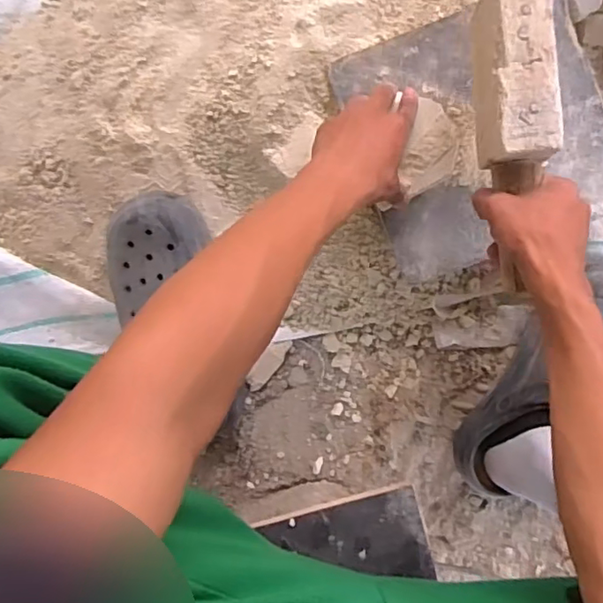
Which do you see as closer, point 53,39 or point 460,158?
point 460,158

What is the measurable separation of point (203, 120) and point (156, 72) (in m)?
0.07

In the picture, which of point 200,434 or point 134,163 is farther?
point 134,163

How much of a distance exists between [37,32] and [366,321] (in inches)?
19.22

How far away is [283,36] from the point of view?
1.846 ft

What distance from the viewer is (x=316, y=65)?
566 mm

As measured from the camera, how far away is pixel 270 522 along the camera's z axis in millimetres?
558

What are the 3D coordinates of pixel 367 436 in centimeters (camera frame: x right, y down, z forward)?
(7.8, 15.7, 67.7)

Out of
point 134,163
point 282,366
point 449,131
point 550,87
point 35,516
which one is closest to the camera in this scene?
point 35,516

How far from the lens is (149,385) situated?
0.854 ft

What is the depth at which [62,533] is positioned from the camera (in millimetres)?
271

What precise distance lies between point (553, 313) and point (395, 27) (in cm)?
35.1

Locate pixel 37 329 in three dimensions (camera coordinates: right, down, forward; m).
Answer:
(-0.306, 0.032, 0.690)

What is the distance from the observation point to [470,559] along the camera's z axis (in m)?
0.67

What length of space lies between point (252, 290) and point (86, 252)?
41.0 centimetres

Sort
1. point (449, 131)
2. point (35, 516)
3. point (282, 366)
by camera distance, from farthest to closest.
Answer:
1. point (282, 366)
2. point (449, 131)
3. point (35, 516)

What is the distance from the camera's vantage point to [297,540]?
0.55 m

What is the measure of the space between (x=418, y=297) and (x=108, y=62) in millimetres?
415

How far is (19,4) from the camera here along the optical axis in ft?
2.11

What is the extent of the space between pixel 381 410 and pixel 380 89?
0.36 m

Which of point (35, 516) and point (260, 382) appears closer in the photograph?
point (35, 516)

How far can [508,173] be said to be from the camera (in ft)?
1.56

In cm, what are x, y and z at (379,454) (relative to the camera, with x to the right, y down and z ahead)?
(9.0, 17.5, 66.8)
